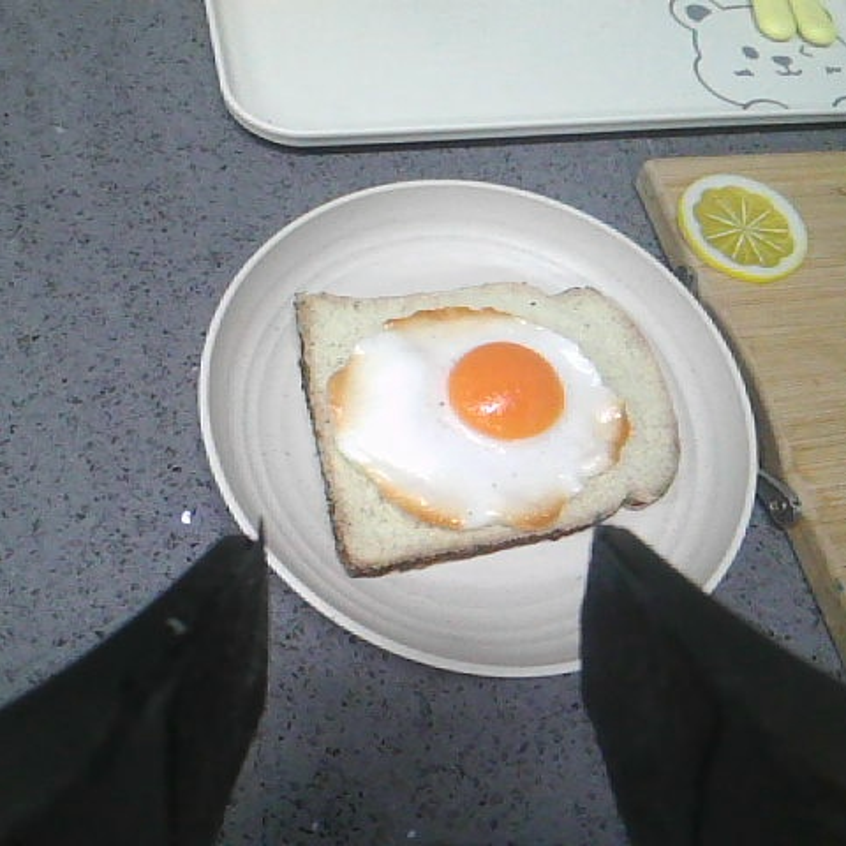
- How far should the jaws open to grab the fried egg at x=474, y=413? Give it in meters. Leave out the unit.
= 0.090
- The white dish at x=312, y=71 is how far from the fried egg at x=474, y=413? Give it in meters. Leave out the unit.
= 0.206
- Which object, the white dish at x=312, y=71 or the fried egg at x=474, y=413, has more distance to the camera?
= white dish
